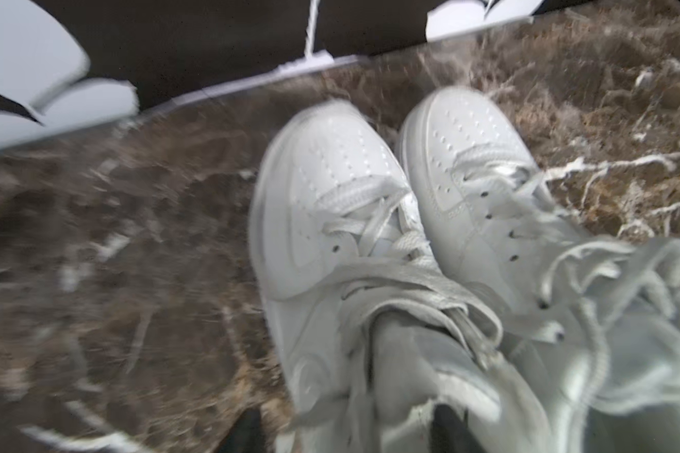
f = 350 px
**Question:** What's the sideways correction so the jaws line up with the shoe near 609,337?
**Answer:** About 0.093 m to the right, I think.

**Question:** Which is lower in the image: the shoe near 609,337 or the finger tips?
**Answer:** The finger tips are lower in the image.

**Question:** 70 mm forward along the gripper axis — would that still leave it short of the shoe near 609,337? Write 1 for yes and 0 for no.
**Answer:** 0

